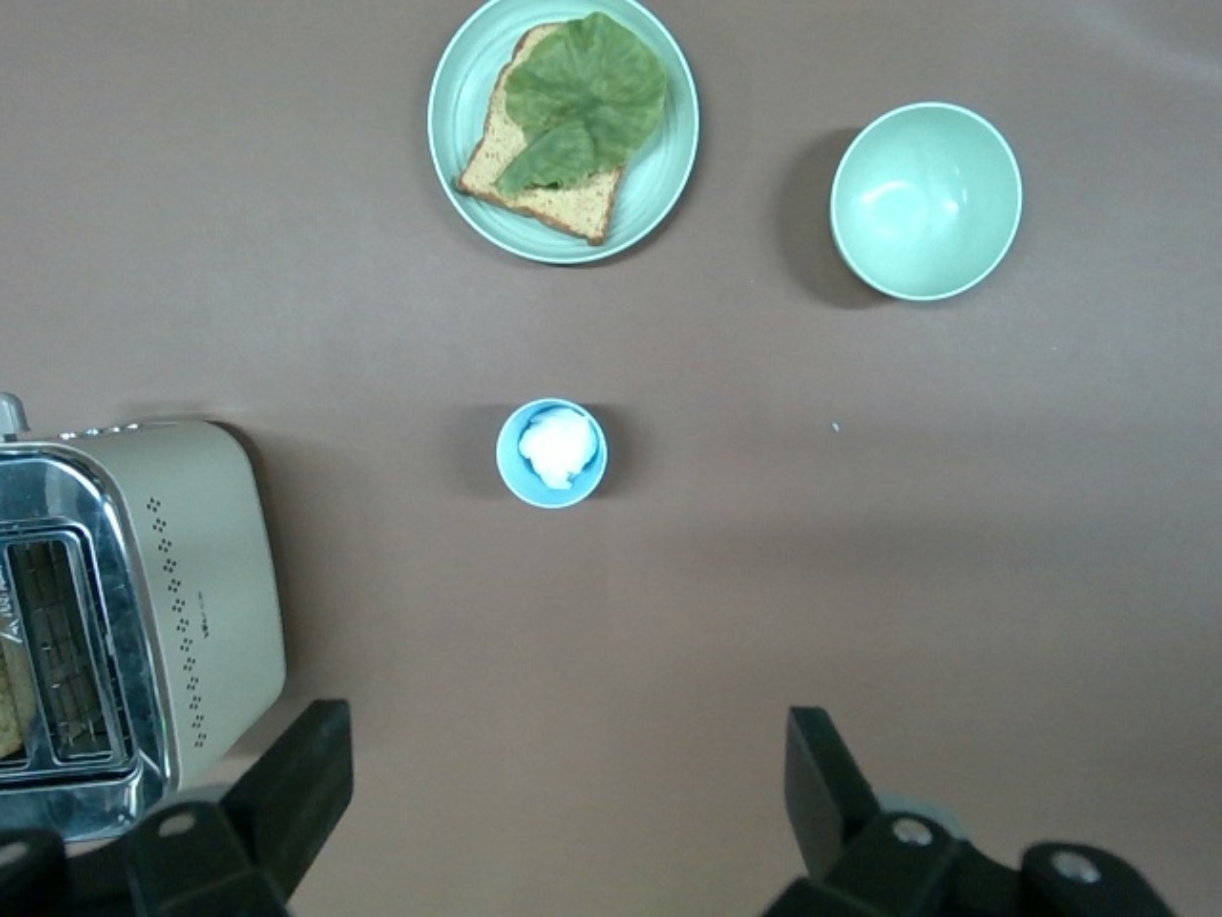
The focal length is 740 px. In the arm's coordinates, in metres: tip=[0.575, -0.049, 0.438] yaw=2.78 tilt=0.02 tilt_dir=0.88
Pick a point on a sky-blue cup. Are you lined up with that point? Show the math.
Sky-blue cup: at (516, 469)
Going straight down, the gripper lands at: (608, 485)
Offset right in the picture ≈ -0.069 m
Offset up in the picture ≈ 0.020 m
Picture right, in the arm's axes = (cos(yaw), sin(yaw)) = (cos(2.78), sin(2.78)) = (-0.935, 0.354)
Picture up, in the arm's axes = (-sin(yaw), cos(yaw)) = (-0.354, -0.935)
Move = offset right * picture right + offset up * picture up = -0.069 * (-0.935, 0.354) + 0.020 * (-0.354, -0.935) = (0.057, -0.043) m
Goal = tip + move = (0.575, -0.049) + (0.057, -0.043) = (0.632, -0.092) m
Length of the move = sqrt(0.057^2 + (-0.043)^2) = 0.071 m
Lined up (within 0.02 m)? 0.071 >= 0.02, so no
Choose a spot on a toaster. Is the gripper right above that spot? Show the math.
Toaster: at (142, 640)
Going straight down, the gripper lands at: (608, 485)
Offset right in the picture ≈ -0.278 m
Offset up in the picture ≈ -0.065 m
Picture right, in the arm's axes = (cos(yaw), sin(yaw)) = (cos(2.78), sin(2.78)) = (-0.935, 0.354)
Picture up, in the arm's axes = (-sin(yaw), cos(yaw)) = (-0.354, -0.935)
Move = offset right * picture right + offset up * picture up = -0.278 * (-0.935, 0.354) + (-0.065) * (-0.354, -0.935) = (0.283, -0.038) m
Goal = tip + move = (0.575, -0.049) + (0.283, -0.038) = (0.858, -0.087) m
Length of the move = sqrt(0.283^2 + (-0.038)^2) = 0.286 m
Lined up (within 0.02 m)? 0.286 >= 0.02, so no
